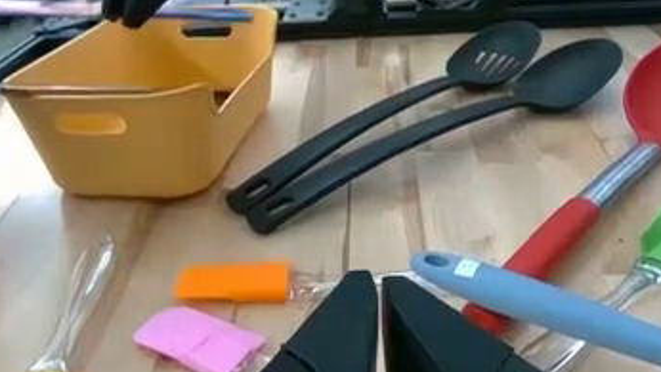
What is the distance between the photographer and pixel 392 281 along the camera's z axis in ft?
0.345

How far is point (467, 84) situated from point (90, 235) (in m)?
0.326

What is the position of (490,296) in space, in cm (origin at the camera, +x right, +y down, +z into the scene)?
(6.8, 4.7, 26.4)

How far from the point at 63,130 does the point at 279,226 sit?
0.487 feet

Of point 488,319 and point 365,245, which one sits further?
point 365,245

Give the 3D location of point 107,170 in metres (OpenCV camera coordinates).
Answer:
(-0.144, -0.010, 0.397)

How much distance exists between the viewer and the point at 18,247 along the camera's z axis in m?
0.374

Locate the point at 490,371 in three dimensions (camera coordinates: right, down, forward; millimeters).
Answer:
(18, 21, 70)

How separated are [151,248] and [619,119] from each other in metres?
0.358

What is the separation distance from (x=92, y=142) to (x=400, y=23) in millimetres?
419

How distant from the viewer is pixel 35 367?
0.283m

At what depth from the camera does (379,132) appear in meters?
0.476

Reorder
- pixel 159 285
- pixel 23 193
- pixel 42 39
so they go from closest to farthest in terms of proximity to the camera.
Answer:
pixel 159 285 < pixel 23 193 < pixel 42 39

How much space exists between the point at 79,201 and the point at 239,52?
202 mm

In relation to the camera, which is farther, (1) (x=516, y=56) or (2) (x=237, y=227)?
(1) (x=516, y=56)

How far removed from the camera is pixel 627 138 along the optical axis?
452 mm

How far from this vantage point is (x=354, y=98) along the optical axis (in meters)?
0.548

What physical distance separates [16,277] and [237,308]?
137 mm

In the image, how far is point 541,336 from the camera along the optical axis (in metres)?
0.277

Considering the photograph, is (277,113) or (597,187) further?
(277,113)

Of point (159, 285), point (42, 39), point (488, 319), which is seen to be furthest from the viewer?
point (42, 39)

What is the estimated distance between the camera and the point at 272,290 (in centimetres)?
31.2

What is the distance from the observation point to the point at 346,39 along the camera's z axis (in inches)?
27.45
